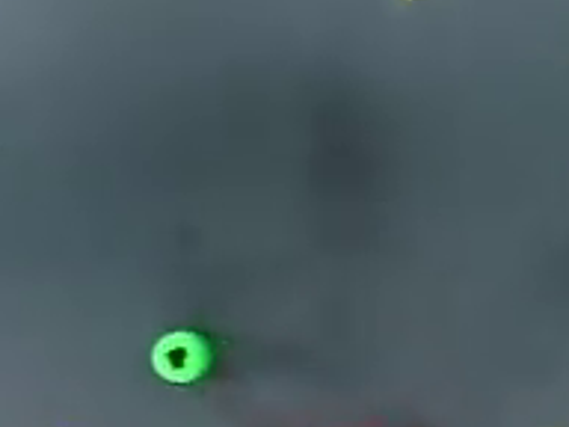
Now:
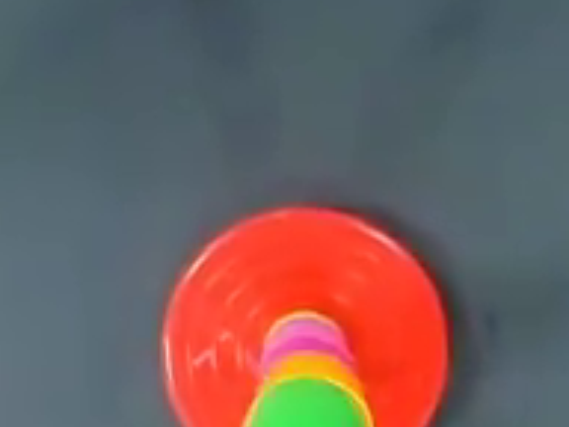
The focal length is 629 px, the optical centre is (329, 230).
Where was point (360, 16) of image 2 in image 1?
[491, 239]
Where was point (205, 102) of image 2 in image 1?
[307, 293]
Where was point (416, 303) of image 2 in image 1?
out of view
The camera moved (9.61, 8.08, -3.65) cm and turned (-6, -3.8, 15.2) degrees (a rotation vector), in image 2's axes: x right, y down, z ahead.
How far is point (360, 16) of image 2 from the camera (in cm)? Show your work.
In image 1: (491, 239)
Lens distortion: too large to triangulate
Depth by eye ≈ 40.2 cm
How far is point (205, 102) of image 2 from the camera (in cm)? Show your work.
In image 1: (307, 293)
Lens distortion: small
Without the rotation = (307, 293) rotated by (6, 3.8, -15.2) degrees = (357, 226)
Disparity in x = 357 - 205 = 152 px
Pixels from centre = 357 - 329 = 28 px
Depth = (focal length · move right - pixels from centre · move ahead) / disparity = (629 · 9.61 - 28 · (-3.65)) / 152 = (6044.69 - (-102.2)) / 152 = 6146.89 / 152 = 40.4 cm
